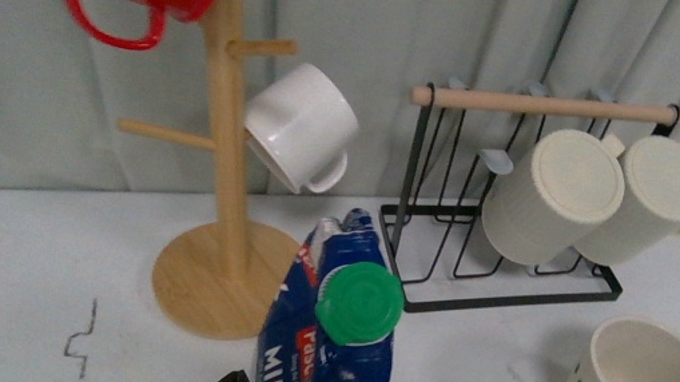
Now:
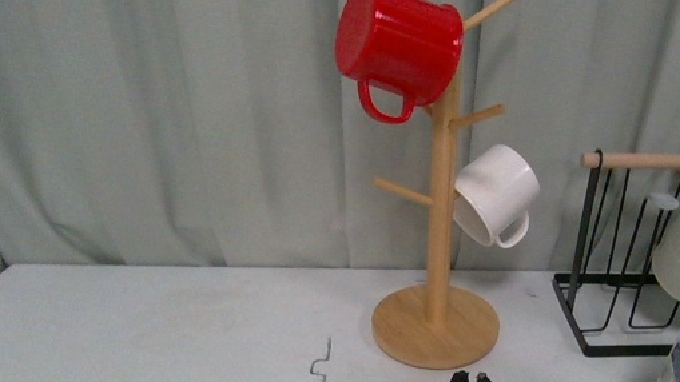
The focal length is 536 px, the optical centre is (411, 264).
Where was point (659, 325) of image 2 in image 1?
[485, 272]
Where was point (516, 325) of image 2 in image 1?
hidden
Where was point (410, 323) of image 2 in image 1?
[202, 280]
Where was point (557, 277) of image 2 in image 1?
[384, 209]
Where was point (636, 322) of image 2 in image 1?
[462, 270]
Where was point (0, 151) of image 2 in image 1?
out of view
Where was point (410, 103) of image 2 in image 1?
[159, 19]
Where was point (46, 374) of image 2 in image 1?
out of view
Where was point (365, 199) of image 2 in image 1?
[135, 115]
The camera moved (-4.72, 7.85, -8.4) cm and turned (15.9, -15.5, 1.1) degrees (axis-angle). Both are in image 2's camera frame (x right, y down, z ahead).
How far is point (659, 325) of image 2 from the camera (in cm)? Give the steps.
In image 1: (485, 272)
Lens distortion: small
With the camera's turn undone = (485, 272) rotated by (-15.9, 15.5, -1.1) degrees = (653, 430)
Disparity in y = 430 - 325 = 105 px
Pixels from centre = 430 - 264 = 166 px
Depth = (focal length × move down - pixels from centre × move ahead) / disparity = (536 × 7.85 - 166 × (-8.4)) / 105 = (4207.6 - (-1394.4)) / 105 = 5602 / 105 = 53.4 cm
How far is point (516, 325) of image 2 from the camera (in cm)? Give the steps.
In image 1: hidden, so can't triangulate
Depth by eye ≈ 54.4 cm
